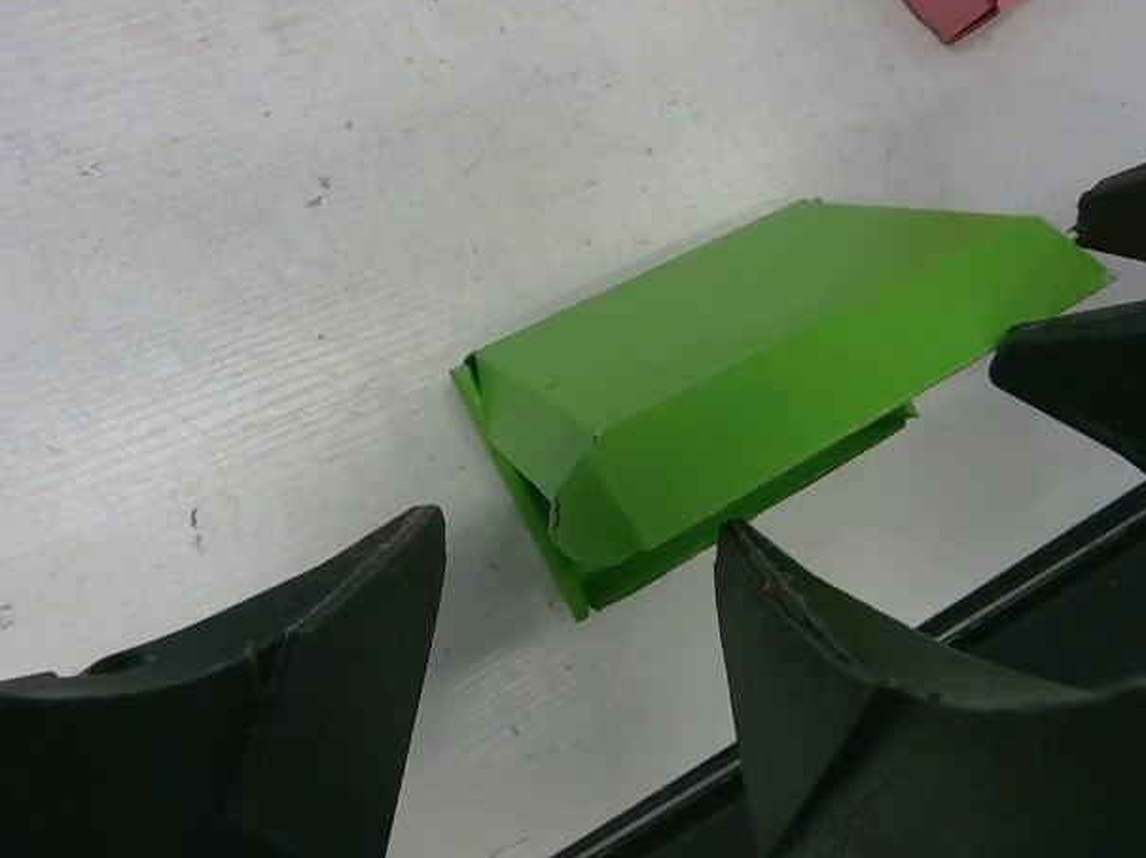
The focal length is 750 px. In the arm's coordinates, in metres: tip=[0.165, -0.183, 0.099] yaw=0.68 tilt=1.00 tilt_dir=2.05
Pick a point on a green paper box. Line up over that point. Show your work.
Green paper box: pixel (671, 406)
Going straight down, the gripper lands at: (577, 529)
Gap right in the image ≈ 0.012 m
Gap up in the image ≈ 0.023 m
Image right, in the arm's axes = (cos(yaw), sin(yaw)) = (cos(0.68), sin(0.68)) = (0.778, 0.629)
Image up, in the arm's axes = (-sin(yaw), cos(yaw)) = (-0.629, 0.778)
Move = gap right × image right + gap up × image up = 0.012 × (0.778, 0.629) + 0.023 × (-0.629, 0.778) = (-0.005, 0.025) m
New position = tip + move = (0.165, -0.183) + (-0.005, 0.025) = (0.160, -0.158) m
Distance to move = √((-0.005)² + 0.025²) = 0.025 m
Lined up already (within 0.02 m)? 0.025 ≥ 0.02, so no
